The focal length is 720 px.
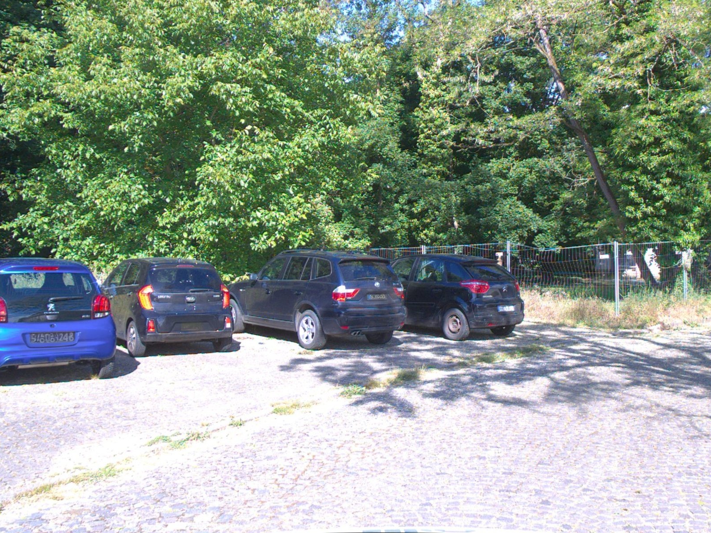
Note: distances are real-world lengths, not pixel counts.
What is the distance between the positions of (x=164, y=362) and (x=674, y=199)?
48.6 feet

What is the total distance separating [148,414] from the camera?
7563 millimetres

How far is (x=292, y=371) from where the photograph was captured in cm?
1021

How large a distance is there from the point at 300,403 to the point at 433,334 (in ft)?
25.0

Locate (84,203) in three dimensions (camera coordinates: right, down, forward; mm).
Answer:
(-7841, -1747, 21030)

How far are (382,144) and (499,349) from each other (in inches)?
910

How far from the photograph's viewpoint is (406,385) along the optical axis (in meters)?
9.27

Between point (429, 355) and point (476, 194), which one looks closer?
point (429, 355)

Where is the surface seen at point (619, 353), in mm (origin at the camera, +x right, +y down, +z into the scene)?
(4527, 1431, 12163)

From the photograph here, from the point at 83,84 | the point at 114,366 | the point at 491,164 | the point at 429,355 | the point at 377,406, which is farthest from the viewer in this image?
the point at 491,164

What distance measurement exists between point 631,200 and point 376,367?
12.6m

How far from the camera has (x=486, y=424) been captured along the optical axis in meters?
6.93

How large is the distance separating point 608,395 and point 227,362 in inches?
222

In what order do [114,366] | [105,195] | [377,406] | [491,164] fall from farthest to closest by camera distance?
[491,164] > [105,195] > [114,366] > [377,406]

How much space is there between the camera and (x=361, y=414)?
7509mm

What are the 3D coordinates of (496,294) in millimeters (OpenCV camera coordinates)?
(2790, 531, 14114)

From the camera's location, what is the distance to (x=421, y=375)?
10.1 meters

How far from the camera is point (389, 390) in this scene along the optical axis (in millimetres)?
9044

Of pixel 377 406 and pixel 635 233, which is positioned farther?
pixel 635 233

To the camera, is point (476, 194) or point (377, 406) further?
point (476, 194)

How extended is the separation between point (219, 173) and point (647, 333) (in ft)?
35.3

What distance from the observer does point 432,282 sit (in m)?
14.8

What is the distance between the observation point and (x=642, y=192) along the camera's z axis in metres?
19.9
